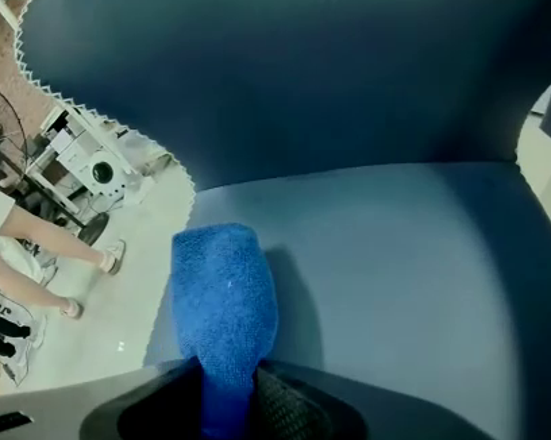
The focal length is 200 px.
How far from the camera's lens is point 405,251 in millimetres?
130

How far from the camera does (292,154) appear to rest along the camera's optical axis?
0.616 feet

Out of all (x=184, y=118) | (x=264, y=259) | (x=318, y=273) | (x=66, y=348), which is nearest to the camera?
(x=264, y=259)

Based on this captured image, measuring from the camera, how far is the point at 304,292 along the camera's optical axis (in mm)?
129

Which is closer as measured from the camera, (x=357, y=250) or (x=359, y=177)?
(x=357, y=250)

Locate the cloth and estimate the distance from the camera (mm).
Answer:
(223, 304), 91 mm

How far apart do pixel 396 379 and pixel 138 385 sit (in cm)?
12.3

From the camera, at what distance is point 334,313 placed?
0.377ft

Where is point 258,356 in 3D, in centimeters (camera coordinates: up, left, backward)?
(-6.6, 0.6, -8.4)

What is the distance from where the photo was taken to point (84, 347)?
0.565 m

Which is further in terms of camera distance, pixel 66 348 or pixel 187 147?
pixel 66 348

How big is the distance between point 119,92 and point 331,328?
0.768 feet

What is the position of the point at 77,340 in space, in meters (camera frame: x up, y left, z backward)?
(-0.582, 0.977, -0.594)

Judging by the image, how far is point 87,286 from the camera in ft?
2.711

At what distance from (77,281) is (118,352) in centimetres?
75.6

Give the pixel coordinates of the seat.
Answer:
[426,276]

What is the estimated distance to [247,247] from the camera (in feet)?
0.365

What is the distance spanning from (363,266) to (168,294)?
0.161 metres

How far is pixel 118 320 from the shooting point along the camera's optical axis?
0.638 metres
